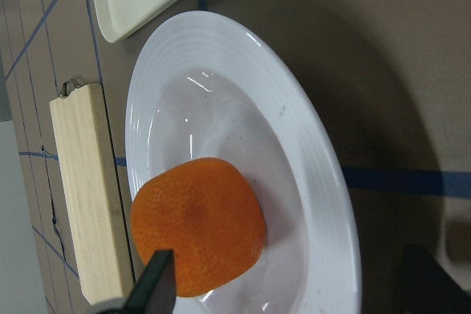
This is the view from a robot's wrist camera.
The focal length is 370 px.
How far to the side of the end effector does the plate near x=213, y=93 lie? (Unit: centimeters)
left 3.9 cm

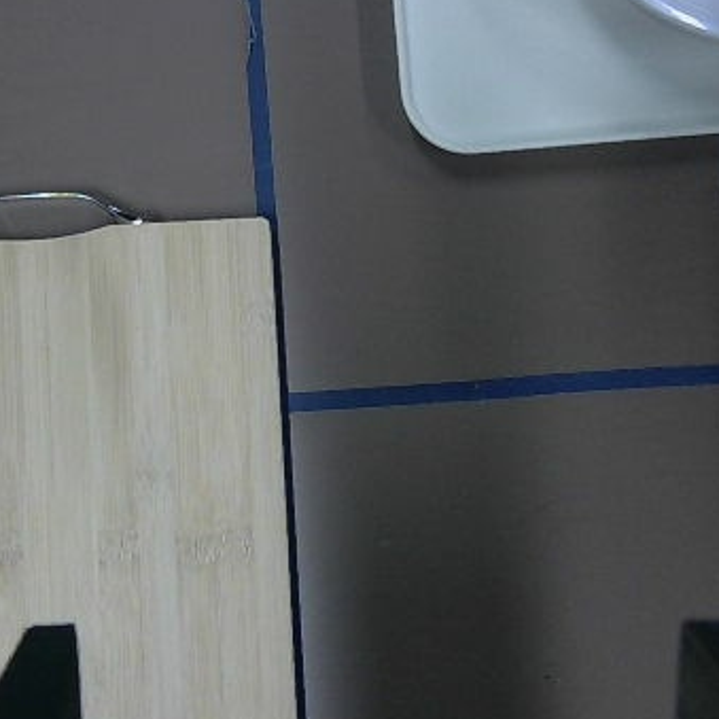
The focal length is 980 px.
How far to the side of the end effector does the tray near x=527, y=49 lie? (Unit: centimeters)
right 10.4 cm

